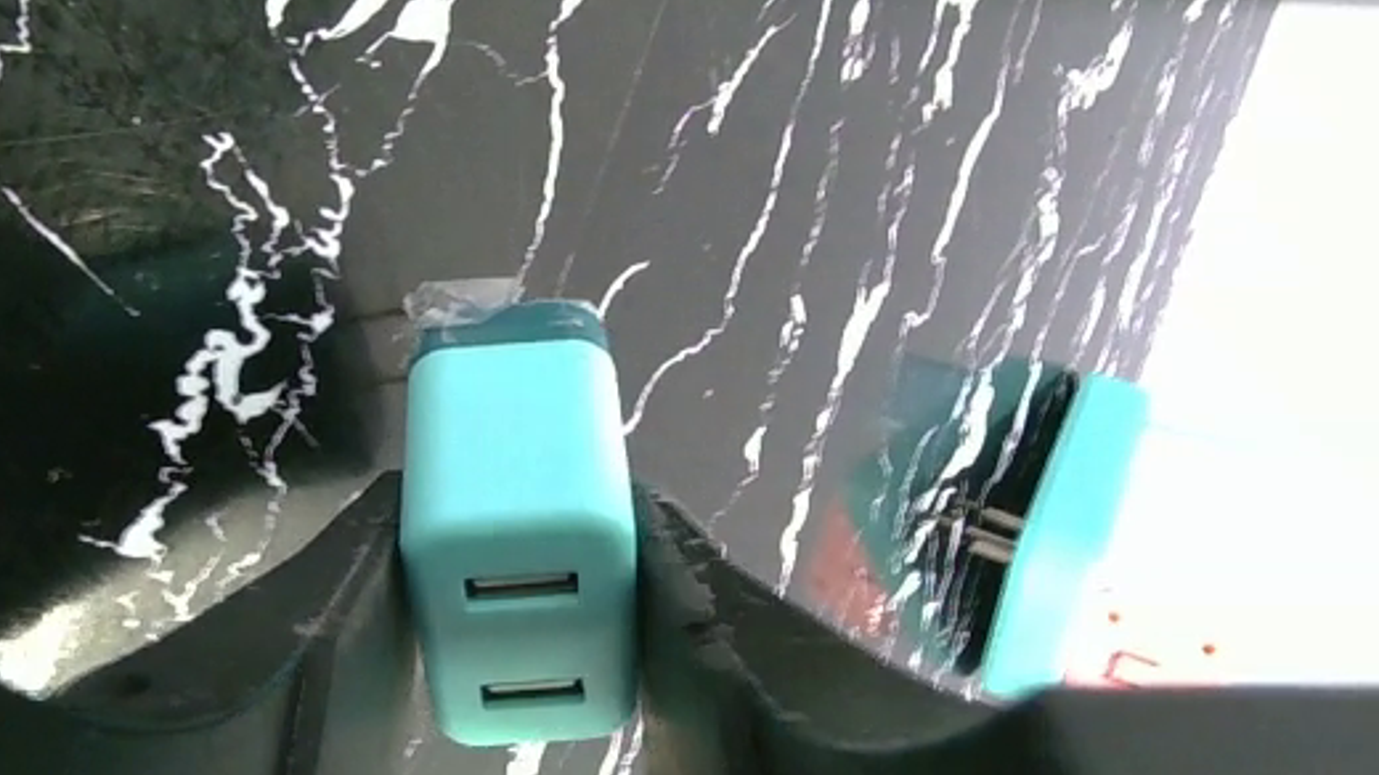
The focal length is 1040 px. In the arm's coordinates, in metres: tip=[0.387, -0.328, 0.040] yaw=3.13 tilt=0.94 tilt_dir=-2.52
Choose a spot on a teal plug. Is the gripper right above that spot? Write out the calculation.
Teal plug: pixel (515, 497)
Spot straight below the gripper: (393, 455)
Error right in the image ≈ -0.021 m (measured in the arm's xy plane; from this camera angle, the point appears right of the landing spot)
Error up in the image ≈ 0.017 m (measured in the arm's xy plane; from this camera angle, the point appears below the landing spot)
Image right, in the arm's axes = (cos(yaw), sin(yaw)) = (cos(3.13), sin(3.13)) = (-1.000, 0.012)
Image up, in the arm's axes = (-sin(yaw), cos(yaw)) = (-0.012, -1.000)
Move = error right × image right + error up × image up = -0.021 × (-1.000, 0.012) + 0.017 × (-0.012, -1.000) = (0.021, -0.017) m
New position = tip + move = (0.387, -0.328) + (0.021, -0.017) = (0.408, -0.345) m
Length of the move = √(0.021² + (-0.017)²) = 0.027 m
Lined up (within 0.02 m)? 0.027 ≥ 0.02, so no
